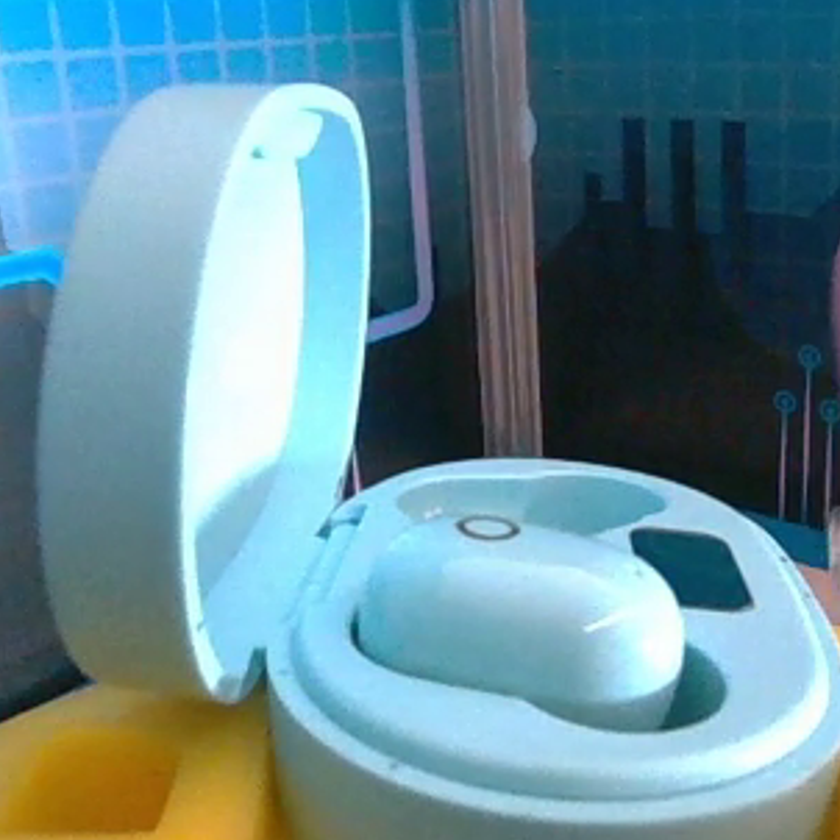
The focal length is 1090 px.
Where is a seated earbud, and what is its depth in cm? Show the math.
Pixel: (552, 618)
Endpoints: (373, 570), (683, 658)
Apparent span = √((683 - 373)² + (658 - 570)²) = 322 px
Physical span ≈ 2.1 cm
Distance = focal length · physical span / apparent span = 1090 · 2.1 / 322 = 7.1 cm
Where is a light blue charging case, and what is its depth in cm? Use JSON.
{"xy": [477, 830], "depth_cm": 5.6}
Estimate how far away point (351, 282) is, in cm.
10.1
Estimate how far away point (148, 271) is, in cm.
5.4
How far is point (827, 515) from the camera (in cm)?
81.5
